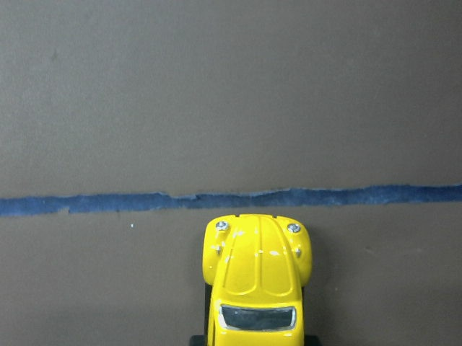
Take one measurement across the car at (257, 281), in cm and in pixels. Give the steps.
Physical size ≈ 4.2 cm
Edges: (204, 278), (306, 284)
Size in the image = √((306 - 204)² + (284 - 278)²) = 102 px
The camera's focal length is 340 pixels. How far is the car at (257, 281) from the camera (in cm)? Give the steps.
Distance = focal length × physical size / size in the image = 340 × 4.2 / 102 = 14.0 cm
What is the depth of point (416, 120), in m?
0.173
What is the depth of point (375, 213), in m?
0.172
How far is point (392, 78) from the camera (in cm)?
17.4
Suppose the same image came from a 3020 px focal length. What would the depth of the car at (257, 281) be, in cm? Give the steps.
Distance = focal length × physical size / size in the image = 3020 × 4.2 / 102 = 124.4 cm
